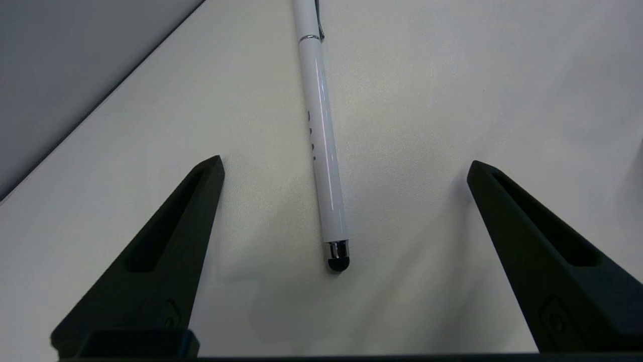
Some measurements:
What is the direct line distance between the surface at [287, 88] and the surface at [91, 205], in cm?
Around 8.1cm.

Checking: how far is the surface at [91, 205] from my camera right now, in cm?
It's about 11.1cm away.

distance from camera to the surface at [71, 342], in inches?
It's roughly 2.3in from the lens.

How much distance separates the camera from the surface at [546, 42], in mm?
139mm from the camera.

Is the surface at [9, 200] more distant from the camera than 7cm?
yes

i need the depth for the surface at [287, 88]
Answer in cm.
Its depth is about 12.4cm.

